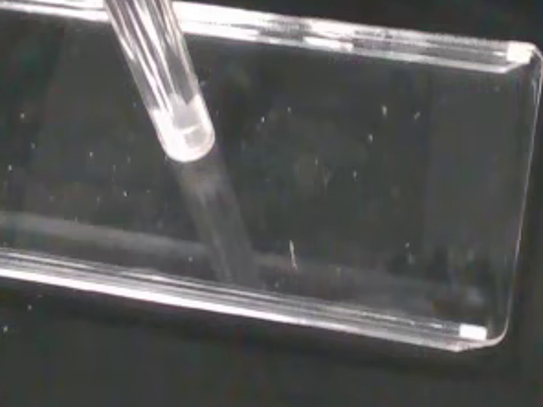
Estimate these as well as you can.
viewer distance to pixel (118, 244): 32 centimetres.
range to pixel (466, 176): 31 centimetres.
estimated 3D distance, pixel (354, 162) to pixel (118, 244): 7 centimetres.
